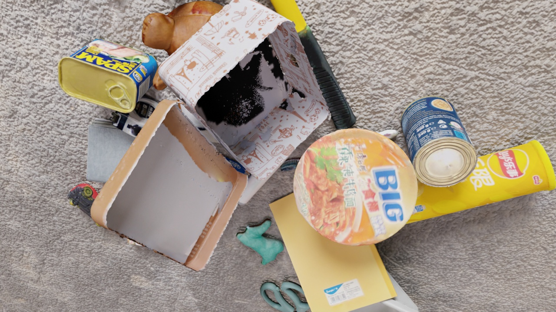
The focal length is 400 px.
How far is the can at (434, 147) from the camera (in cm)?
51.9
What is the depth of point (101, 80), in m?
0.510
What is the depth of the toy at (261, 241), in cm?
73.0
